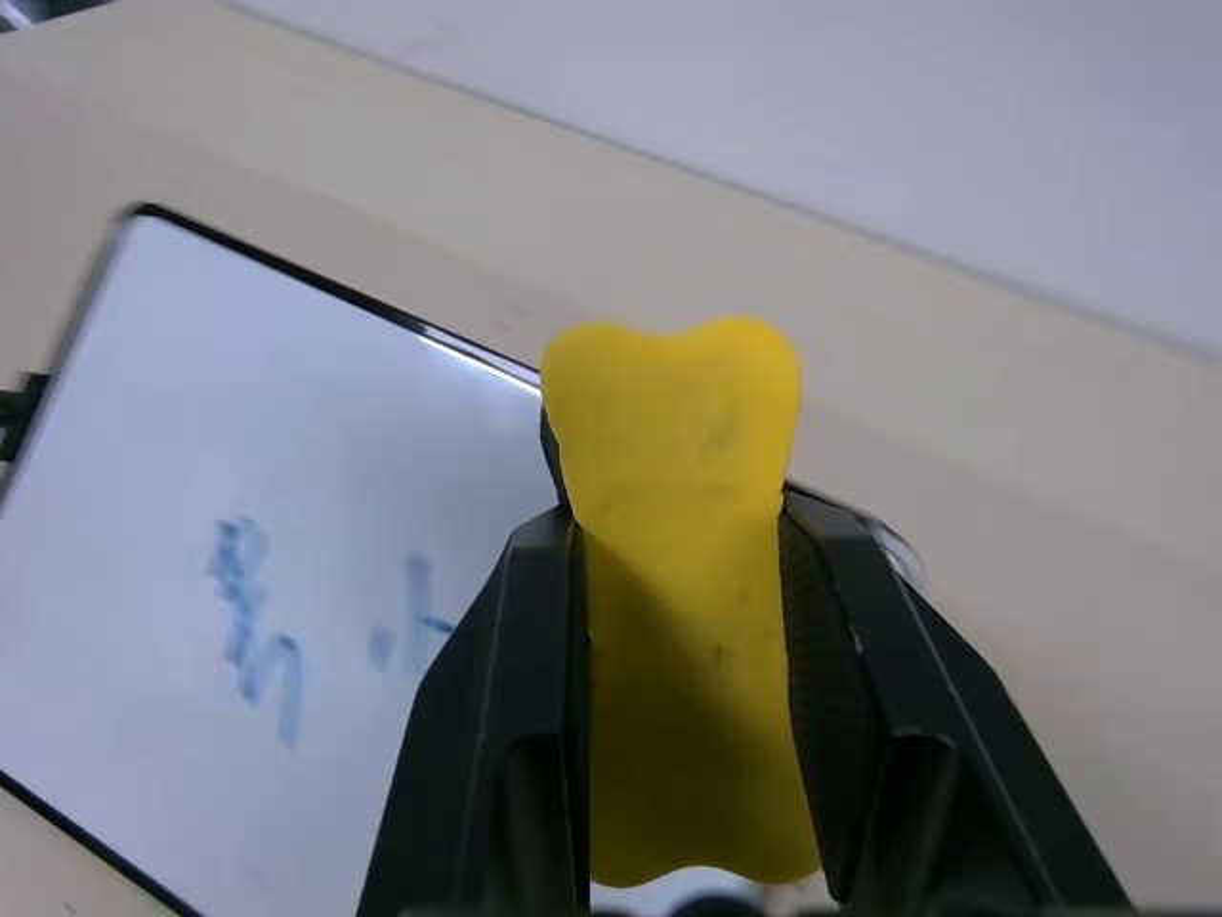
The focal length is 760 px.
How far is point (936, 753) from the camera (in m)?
0.061
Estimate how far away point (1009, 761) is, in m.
0.060
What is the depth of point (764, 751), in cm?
8.7
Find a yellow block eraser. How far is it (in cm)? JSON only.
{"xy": [684, 591], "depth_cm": 8.8}
